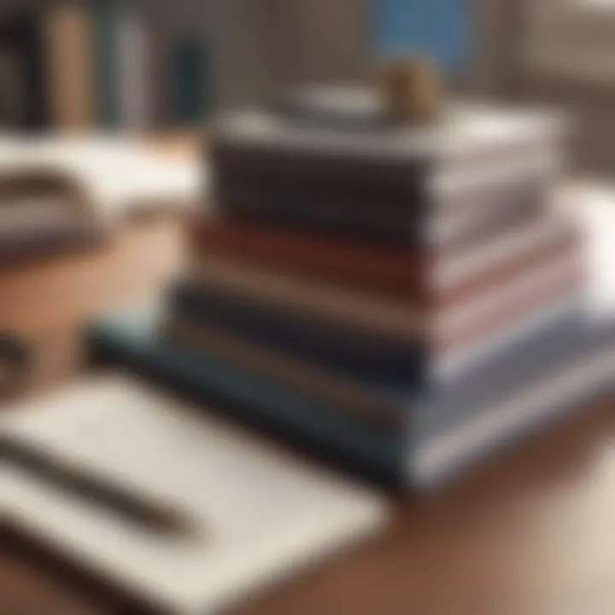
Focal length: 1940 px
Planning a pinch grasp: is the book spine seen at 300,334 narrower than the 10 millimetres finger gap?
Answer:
No
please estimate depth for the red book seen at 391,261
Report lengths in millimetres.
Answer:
The red book seen at 391,261 sits about 1136 millimetres away.
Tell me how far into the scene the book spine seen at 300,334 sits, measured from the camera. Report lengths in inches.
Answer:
Looks like 46.3 inches.
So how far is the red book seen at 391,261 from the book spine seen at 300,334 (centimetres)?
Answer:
Around 7.9 centimetres.
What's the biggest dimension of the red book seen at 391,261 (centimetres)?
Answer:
Looks like 23.1 centimetres.
